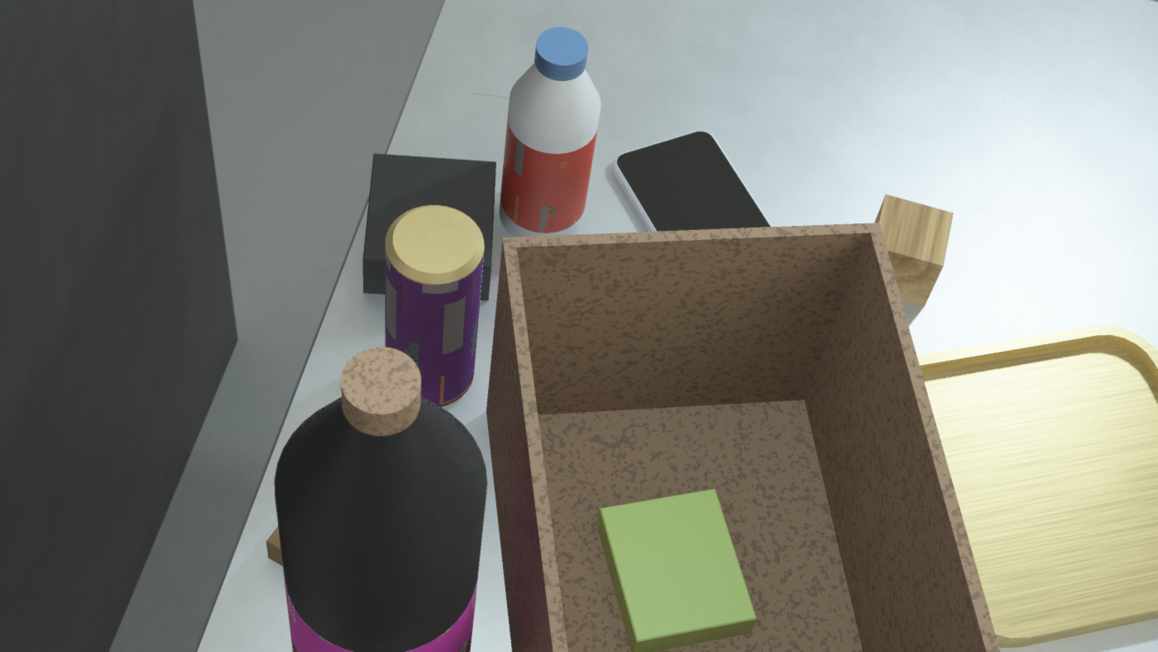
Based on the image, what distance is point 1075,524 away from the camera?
973 mm

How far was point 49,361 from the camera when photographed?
1.340m

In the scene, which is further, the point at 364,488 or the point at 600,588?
the point at 600,588

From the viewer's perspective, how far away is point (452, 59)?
3.733 feet

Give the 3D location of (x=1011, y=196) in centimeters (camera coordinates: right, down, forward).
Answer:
(29.2, -8.8, 111.6)

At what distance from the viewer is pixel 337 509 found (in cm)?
64.9

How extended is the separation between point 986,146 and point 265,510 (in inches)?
21.76

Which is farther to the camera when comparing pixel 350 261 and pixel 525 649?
pixel 350 261

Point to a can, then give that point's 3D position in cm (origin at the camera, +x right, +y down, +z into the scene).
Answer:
(435, 297), at (-7.7, -1.5, 88.0)

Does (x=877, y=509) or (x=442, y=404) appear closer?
(x=877, y=509)

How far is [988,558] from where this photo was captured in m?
0.954

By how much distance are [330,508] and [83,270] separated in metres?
0.794

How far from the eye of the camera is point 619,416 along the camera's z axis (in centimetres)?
98.4

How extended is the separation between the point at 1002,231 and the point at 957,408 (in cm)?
15.1

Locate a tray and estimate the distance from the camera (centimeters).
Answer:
(1055, 476), 99.0 centimeters

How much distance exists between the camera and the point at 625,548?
0.913 metres

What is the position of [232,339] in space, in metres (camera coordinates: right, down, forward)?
(-0.401, 0.016, 1.908)

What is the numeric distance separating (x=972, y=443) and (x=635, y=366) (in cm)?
21.7

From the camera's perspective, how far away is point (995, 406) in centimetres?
101.4
